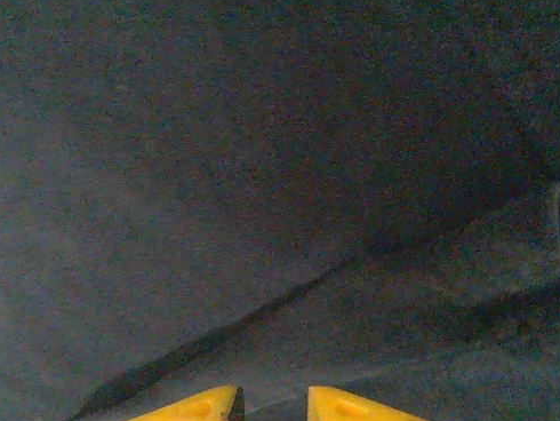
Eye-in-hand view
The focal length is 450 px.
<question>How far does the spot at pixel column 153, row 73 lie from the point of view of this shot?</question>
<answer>11.1 cm</answer>
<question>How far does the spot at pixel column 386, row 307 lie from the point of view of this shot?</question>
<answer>10.3 cm</answer>
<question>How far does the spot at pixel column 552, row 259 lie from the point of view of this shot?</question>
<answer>7.8 cm</answer>
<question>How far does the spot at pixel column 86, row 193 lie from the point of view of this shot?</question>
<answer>13.5 cm</answer>
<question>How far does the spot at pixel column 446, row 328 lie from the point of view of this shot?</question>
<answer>10.0 cm</answer>
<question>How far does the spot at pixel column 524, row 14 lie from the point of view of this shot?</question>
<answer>7.9 cm</answer>
